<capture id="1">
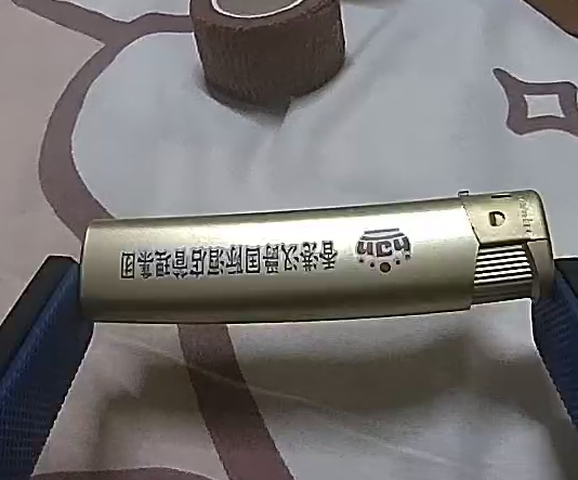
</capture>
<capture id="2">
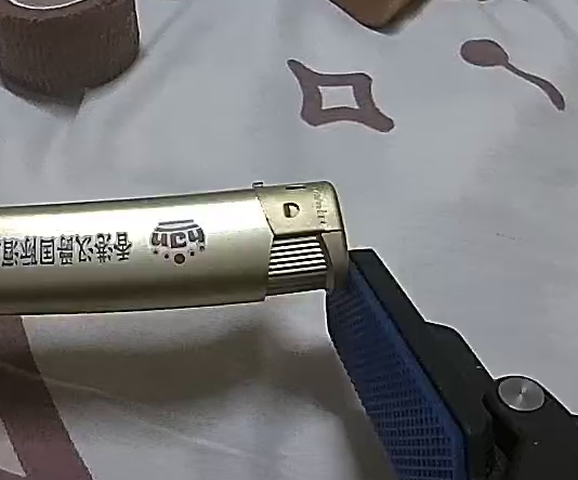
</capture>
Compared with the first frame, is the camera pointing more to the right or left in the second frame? right
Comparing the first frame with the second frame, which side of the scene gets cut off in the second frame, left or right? left
